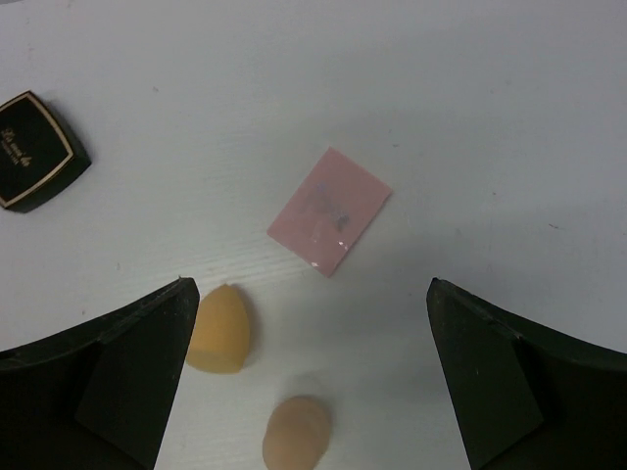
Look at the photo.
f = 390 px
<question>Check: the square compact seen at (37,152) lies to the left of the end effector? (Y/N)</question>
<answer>Y.</answer>
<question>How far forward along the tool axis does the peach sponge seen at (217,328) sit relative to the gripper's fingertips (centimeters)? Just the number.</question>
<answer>2.3</answer>
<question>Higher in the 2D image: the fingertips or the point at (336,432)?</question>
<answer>The fingertips.</answer>
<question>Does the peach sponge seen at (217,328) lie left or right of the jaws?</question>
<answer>left</answer>
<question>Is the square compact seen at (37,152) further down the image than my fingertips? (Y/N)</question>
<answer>N.</answer>
